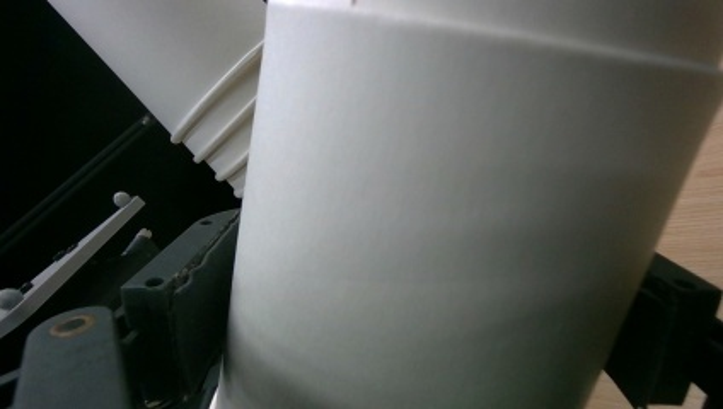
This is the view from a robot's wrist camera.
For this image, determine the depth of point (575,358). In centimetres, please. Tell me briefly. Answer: The camera sees point (575,358) at a depth of 6.2 centimetres.
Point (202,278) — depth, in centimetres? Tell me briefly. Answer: From the lens, point (202,278) is about 6.9 centimetres away.
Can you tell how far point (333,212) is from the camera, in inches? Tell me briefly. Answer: Looking through the camera, point (333,212) is about 2.2 inches away.
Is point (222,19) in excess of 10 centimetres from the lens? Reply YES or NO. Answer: YES
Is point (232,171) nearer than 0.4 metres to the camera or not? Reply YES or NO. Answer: YES
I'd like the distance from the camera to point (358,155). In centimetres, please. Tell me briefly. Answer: Point (358,155) sits 5.1 centimetres from the camera.
